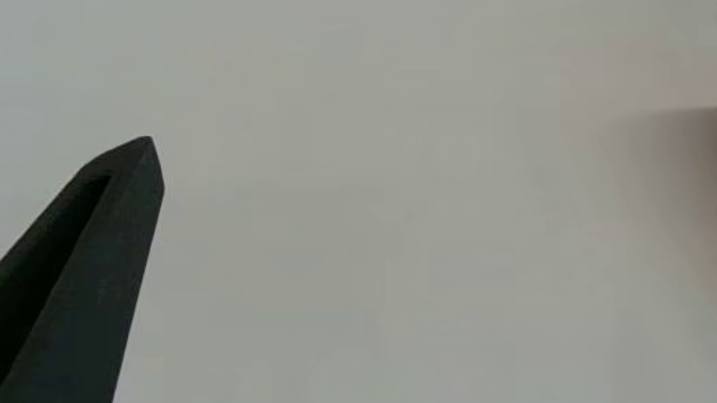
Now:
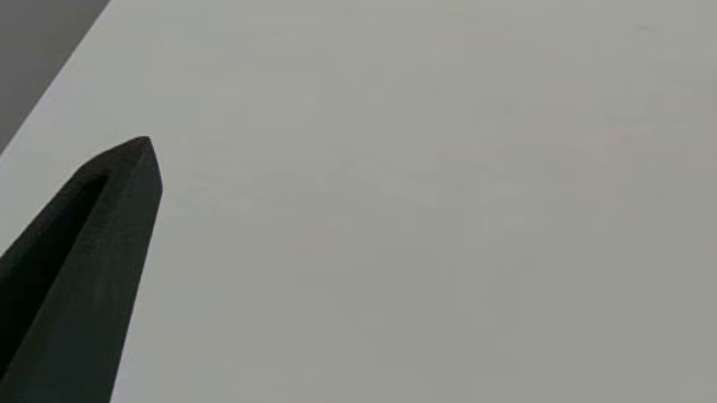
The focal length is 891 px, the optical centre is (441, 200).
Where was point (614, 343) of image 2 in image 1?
[438, 285]
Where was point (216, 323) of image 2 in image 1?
hidden
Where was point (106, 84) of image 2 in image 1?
out of view
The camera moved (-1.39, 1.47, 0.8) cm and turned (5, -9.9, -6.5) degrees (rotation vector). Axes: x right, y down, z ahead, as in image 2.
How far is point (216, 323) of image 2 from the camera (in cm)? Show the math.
Same point in image 1: hidden, so can't triangulate
Estimated depth ≈ 37.5 cm
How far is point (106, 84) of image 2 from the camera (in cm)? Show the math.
Same point in image 1: out of view, so can't triangulate
Estimated depth ≈ 50.3 cm
